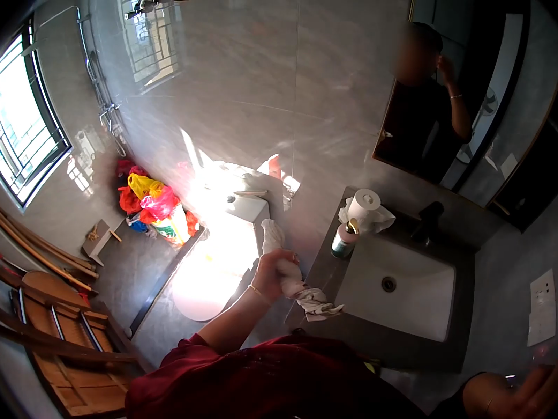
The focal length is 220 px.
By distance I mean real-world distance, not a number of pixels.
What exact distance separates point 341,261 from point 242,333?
0.349 m

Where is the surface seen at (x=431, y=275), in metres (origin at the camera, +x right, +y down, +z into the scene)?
(0.572, 0.247, 0.631)

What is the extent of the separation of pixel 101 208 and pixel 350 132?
2204 millimetres

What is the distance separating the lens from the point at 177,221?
1550 millimetres

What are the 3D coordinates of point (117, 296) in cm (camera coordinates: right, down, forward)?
(-139.2, 73.2, 134.9)

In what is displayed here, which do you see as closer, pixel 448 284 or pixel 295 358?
pixel 295 358

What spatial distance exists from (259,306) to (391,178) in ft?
1.681

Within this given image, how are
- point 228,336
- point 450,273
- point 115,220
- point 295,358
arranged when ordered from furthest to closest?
point 115,220 > point 450,273 > point 228,336 > point 295,358

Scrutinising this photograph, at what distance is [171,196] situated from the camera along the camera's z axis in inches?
59.48

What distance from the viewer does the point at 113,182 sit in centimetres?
164.5

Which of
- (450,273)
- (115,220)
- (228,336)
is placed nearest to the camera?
(228,336)

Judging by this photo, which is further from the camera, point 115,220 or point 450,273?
point 115,220

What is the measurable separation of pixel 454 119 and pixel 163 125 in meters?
1.346

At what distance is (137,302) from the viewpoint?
132.7 centimetres

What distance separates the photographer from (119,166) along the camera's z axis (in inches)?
61.99

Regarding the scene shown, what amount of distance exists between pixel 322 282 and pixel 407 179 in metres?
0.386

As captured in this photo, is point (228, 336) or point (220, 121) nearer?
point (228, 336)

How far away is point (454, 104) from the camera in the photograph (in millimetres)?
534

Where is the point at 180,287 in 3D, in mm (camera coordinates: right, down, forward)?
(-552, 432, 1053)

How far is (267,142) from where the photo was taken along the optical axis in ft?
2.411

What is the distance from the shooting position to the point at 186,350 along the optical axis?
0.278 metres

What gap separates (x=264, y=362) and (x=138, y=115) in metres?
1.405

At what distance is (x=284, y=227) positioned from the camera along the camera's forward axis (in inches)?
46.98
